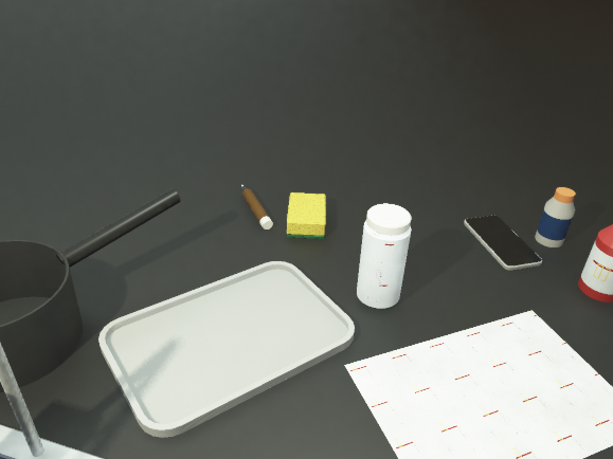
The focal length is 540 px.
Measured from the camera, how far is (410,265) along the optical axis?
2.759 ft

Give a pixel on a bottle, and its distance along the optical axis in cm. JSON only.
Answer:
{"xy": [556, 218], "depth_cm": 86.6}

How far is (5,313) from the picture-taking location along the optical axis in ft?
2.372

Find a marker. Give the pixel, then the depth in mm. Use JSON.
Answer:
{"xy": [256, 208], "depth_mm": 933}

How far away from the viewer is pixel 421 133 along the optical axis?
126.8 centimetres

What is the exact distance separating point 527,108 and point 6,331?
4.331 feet

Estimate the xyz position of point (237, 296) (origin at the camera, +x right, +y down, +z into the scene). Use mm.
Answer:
(-97, 95, 765)

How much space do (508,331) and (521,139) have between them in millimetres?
687

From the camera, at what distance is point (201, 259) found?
0.838 metres

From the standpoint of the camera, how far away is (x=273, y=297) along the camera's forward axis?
765 mm

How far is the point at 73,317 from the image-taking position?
0.668 m

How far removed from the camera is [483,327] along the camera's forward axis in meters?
0.730

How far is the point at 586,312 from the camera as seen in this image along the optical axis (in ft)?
2.499

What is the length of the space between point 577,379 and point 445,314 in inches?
7.21

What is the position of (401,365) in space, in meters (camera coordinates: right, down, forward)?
(0.119, 0.170, 0.670)

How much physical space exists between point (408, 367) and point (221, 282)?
0.285 m
